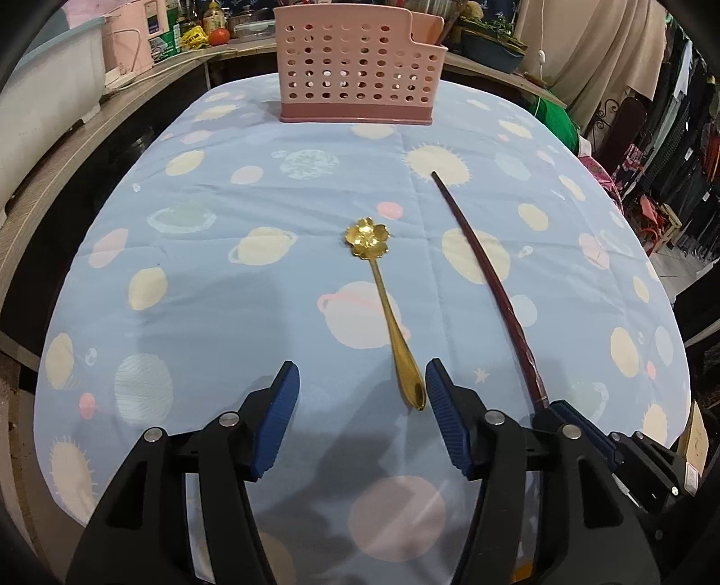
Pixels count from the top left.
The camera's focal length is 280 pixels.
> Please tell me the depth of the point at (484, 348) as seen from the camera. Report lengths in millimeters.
149
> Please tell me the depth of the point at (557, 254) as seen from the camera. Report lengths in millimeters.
196
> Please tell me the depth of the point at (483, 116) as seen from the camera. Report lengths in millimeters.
340
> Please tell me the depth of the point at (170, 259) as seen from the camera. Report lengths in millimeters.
163
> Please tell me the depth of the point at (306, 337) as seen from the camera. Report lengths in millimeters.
146
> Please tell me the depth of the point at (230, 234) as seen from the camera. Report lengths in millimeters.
178
